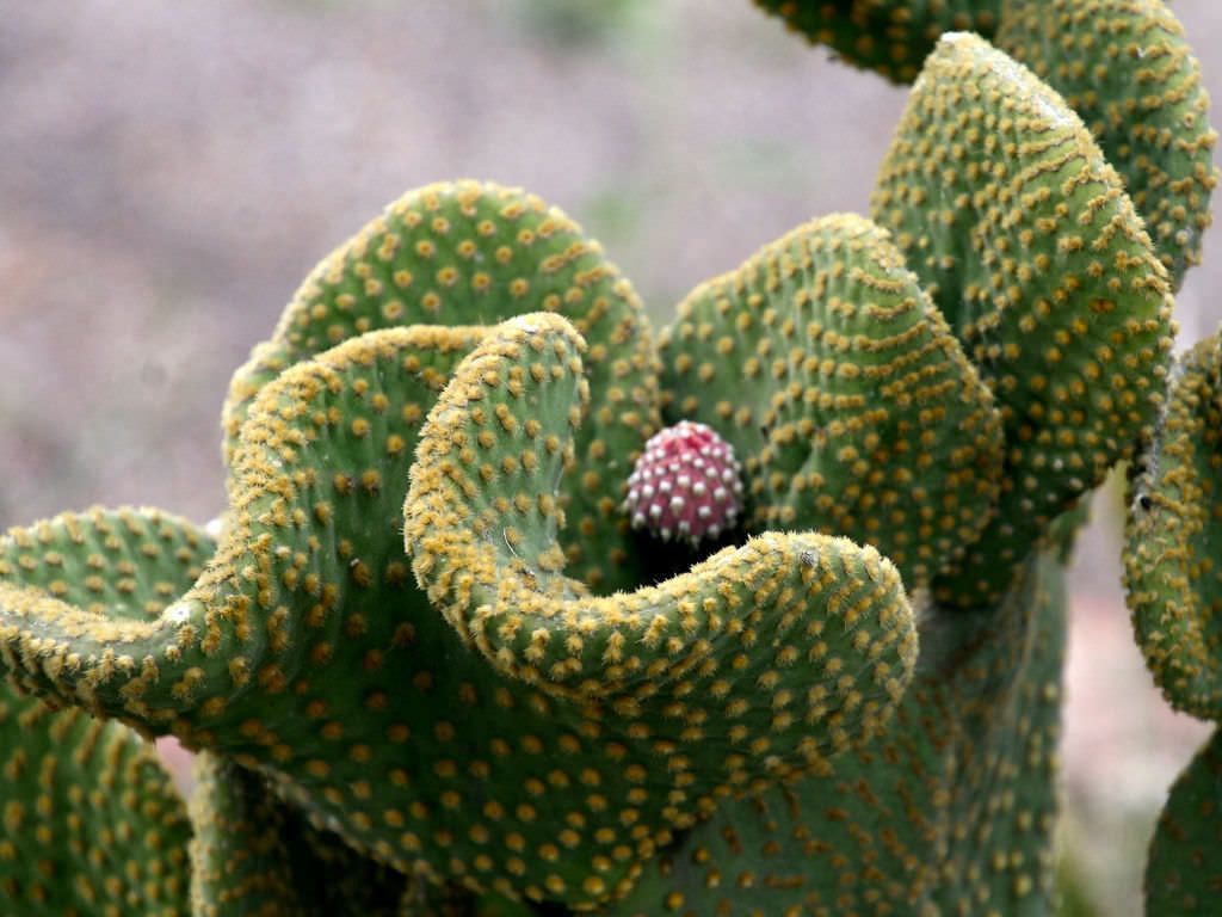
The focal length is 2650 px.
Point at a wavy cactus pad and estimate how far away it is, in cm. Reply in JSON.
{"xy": [654, 647], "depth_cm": 36.1}
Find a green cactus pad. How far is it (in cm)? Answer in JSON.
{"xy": [1029, 284], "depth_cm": 43.1}
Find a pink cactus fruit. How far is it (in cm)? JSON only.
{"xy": [685, 485], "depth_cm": 43.8}
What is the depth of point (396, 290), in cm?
44.3
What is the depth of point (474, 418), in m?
0.38
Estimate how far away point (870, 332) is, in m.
0.43
